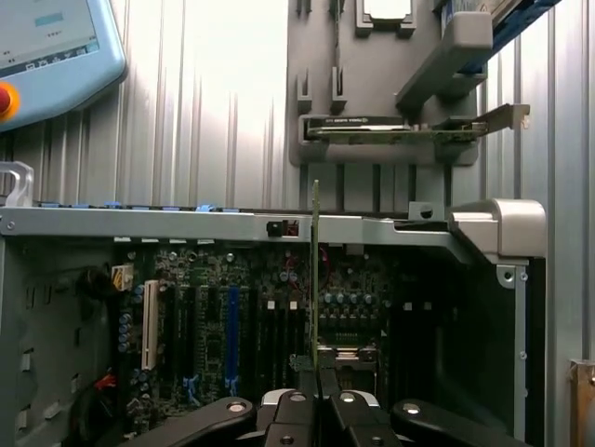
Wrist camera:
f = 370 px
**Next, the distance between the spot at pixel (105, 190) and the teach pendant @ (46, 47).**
0.148 metres

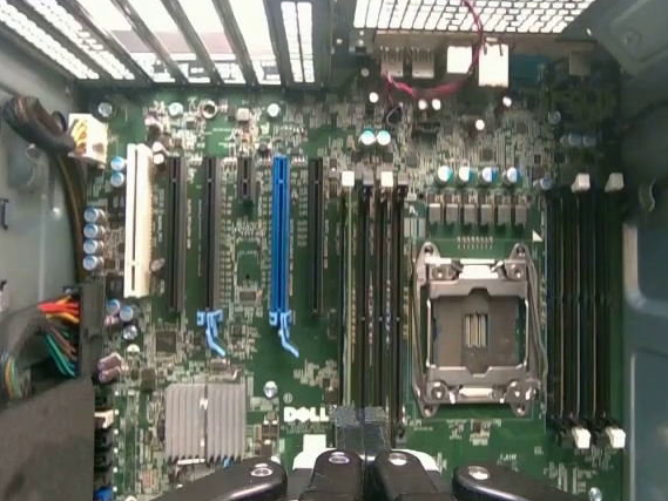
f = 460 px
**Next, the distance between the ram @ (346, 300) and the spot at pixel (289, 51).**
0.140 metres

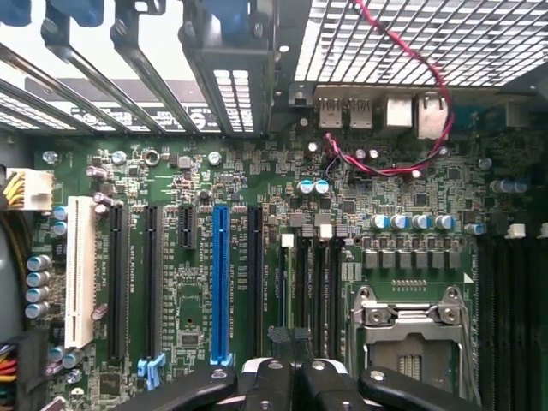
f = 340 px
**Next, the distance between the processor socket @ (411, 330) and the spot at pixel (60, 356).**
0.208 metres

